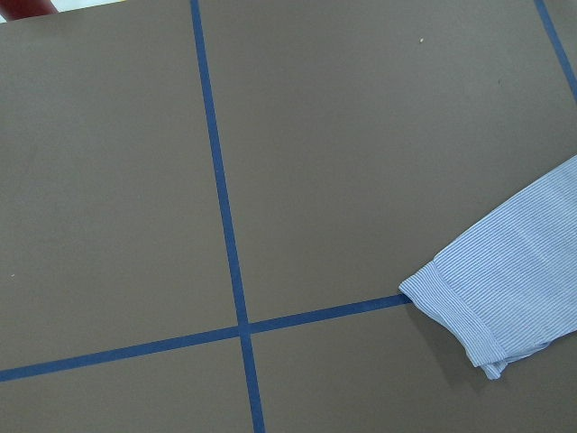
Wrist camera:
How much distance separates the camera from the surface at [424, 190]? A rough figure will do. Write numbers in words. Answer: forty-three centimetres
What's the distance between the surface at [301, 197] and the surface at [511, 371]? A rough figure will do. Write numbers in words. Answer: twenty-six centimetres
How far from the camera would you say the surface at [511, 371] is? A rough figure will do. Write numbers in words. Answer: thirty-nine centimetres
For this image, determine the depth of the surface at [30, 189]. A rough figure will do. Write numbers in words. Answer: forty-four centimetres
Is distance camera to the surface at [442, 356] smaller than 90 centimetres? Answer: yep
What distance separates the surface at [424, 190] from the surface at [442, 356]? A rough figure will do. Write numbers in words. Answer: sixteen centimetres
